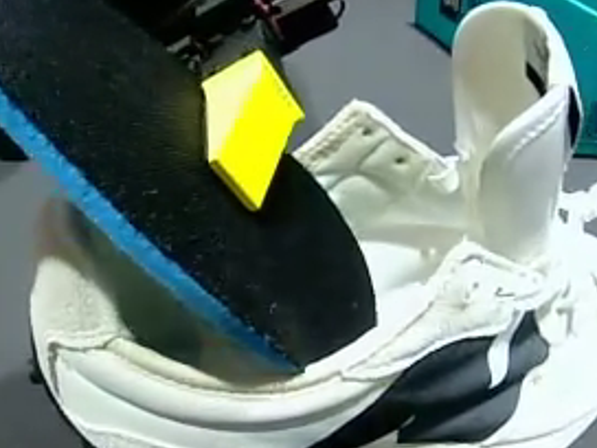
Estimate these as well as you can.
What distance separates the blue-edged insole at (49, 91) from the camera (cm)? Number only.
7.6
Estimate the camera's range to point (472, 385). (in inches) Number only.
5.3
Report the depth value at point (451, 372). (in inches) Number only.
5.1
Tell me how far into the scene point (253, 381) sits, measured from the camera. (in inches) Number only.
4.5
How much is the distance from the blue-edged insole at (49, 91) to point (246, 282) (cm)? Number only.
5.9
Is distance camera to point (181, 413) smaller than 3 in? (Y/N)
N
